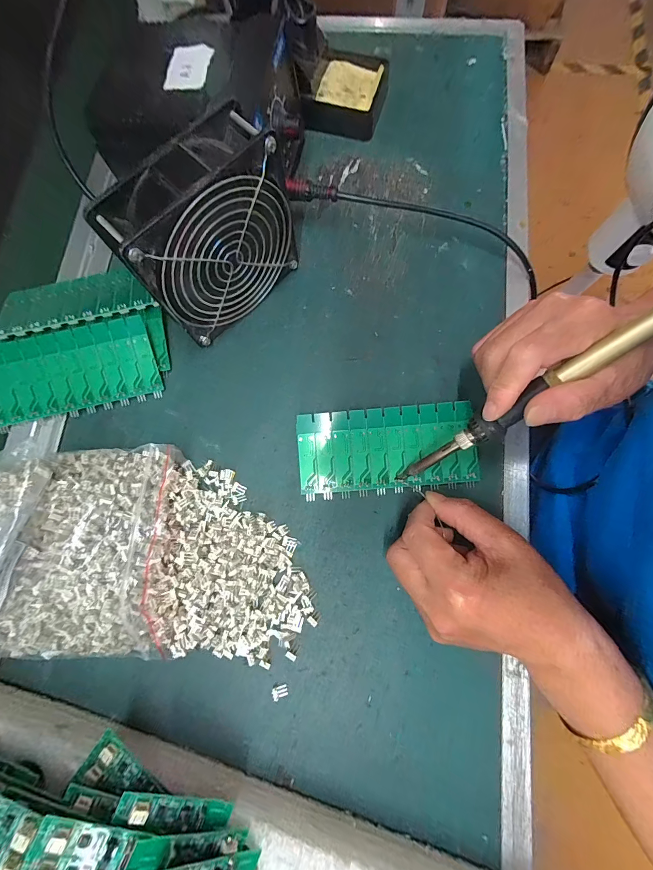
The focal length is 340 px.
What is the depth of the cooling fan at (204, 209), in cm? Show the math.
Edges: (126, 268), (278, 137)
Real span ≈ 14.8 cm
Span in the image = √((278 - 126)² + (268 - 137)²) = 201 px
Depth = focal length · real span / span in the image = 340 · 14.8 / 201 = 25.0 cm
